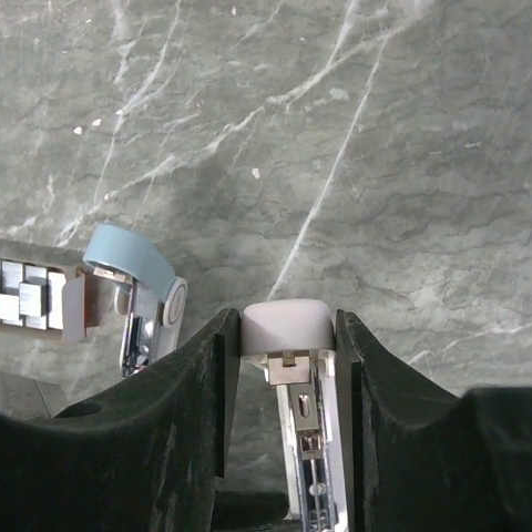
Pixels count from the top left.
(1) What's the distance from the claw tips to the staple tray seen at 6,294?
A. 0.186 m
B. 0.089 m
C. 0.387 m
D. 0.043 m
Solution: A
